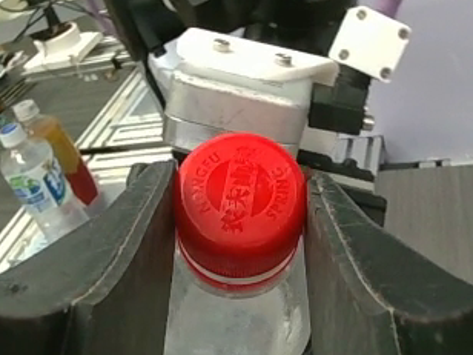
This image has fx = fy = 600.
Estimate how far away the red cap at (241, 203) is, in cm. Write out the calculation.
Physical size ≈ 3.2 cm
Endpoints: (241, 134), (241, 277)
Apparent size = 277 - 134 = 143 px
Depth = focal length * physical size / apparent size = 600 * 3.2 / 143 = 13.4 cm
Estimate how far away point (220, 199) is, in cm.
13.1
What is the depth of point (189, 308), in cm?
16.6
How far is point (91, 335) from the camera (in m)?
0.07
